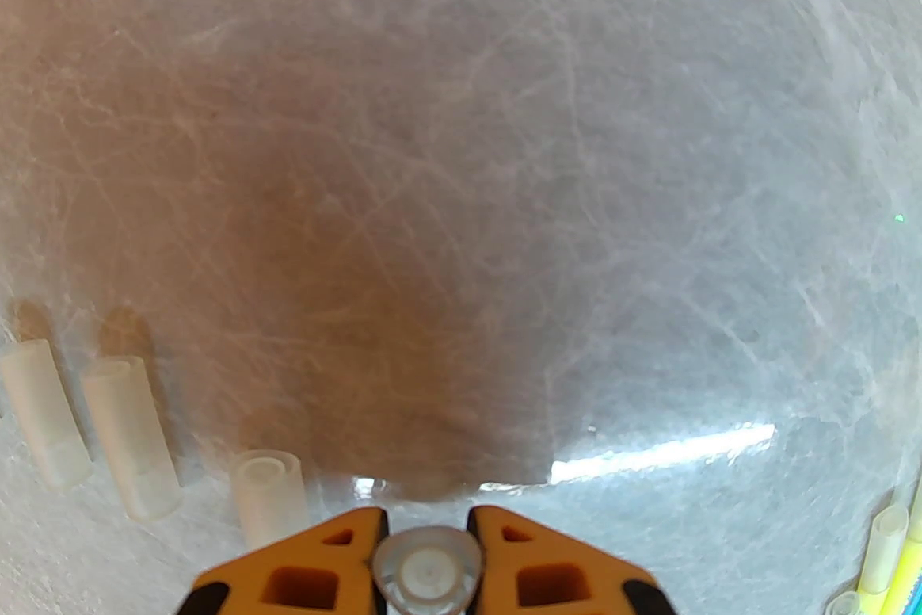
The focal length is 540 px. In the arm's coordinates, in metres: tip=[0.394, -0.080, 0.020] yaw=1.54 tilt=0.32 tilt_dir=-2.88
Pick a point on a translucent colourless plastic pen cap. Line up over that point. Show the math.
Translucent colourless plastic pen cap: pixel (29, 370)
Where the gripper would land: (390, 470)
Error right in the image ≈ -0.087 m
Error up in the image ≈ 0.017 m
Image right, in the arm's axes = (cos(yaw), sin(yaw)) = (cos(1.54), sin(1.54)) = (0.031, 1.000)
Image up, in the arm's axes = (-sin(yaw), cos(yaw)) = (-1.000, 0.031)
Move = error right × image right + error up × image up = -0.087 × (0.031, 1.000) + 0.017 × (-1.000, 0.031) = (-0.020, -0.086) m
Target = tip + move = (0.394, -0.080) + (-0.020, -0.086) = (0.374, -0.166) m
Length of the move = √((-0.020)² + (-0.086)²) = 0.088 m
Lined up already (within 0.02 m)? 0.088 ≥ 0.02, so no
